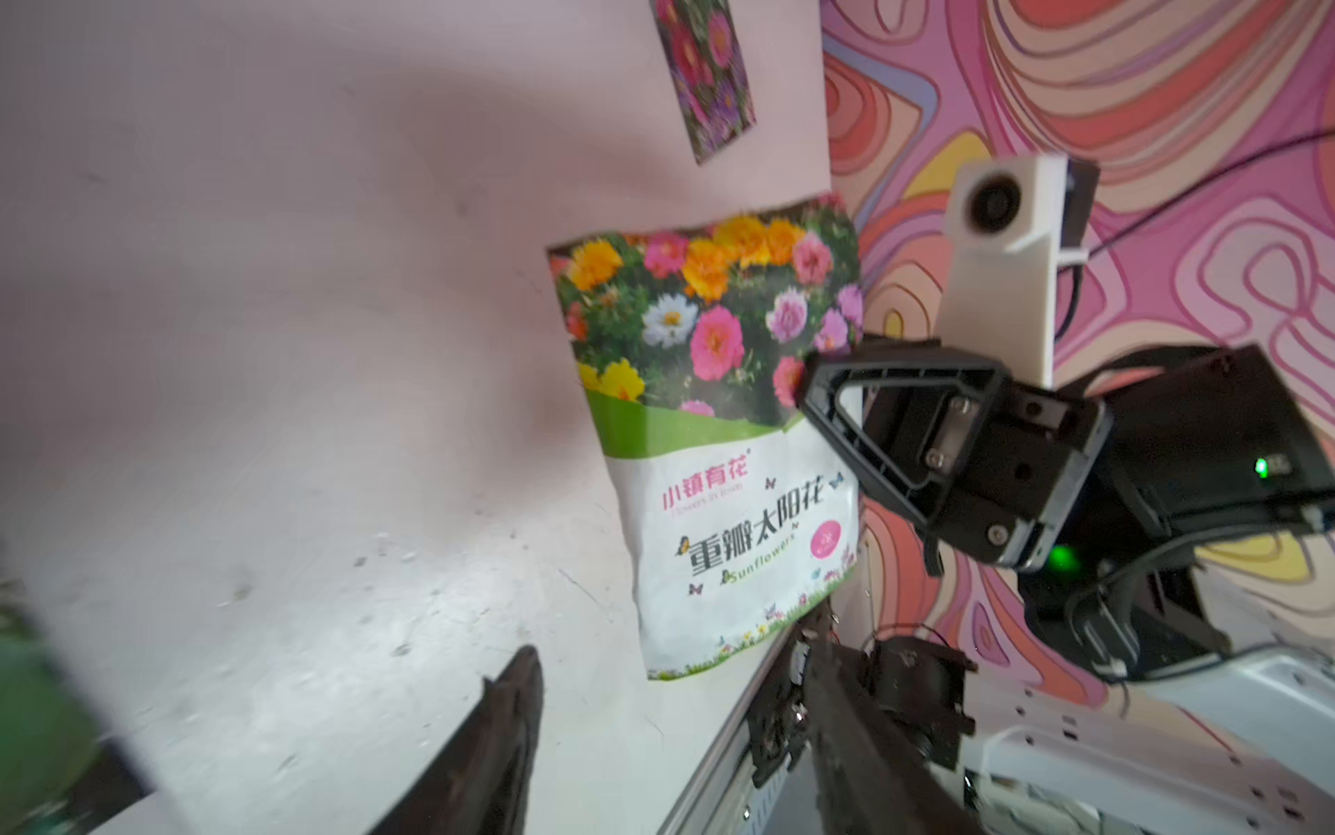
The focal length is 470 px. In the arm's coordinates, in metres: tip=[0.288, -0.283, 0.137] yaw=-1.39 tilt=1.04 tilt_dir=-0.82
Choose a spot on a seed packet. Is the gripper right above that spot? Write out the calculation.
Seed packet: at (729, 463)
Going straight down, the gripper lands at: (388, 568)
Gap right in the image: about 0.058 m
Gap up in the image: about 0.034 m
Image right, in the arm's axes = (cos(yaw), sin(yaw)) = (cos(-1.39), sin(-1.39)) = (0.180, -0.984)
Image up, in the arm's axes = (-sin(yaw), cos(yaw)) = (0.984, 0.180)
Move = gap right * image right + gap up * image up = 0.058 * (0.180, -0.984) + 0.034 * (0.984, 0.180) = (0.044, -0.051) m
Goal = tip + move = (0.288, -0.283) + (0.044, -0.051) = (0.332, -0.334) m
Length of the move = sqrt(0.044^2 + (-0.051)^2) = 0.067 m
Lined up (within 0.02 m)? 0.067 >= 0.02, so no
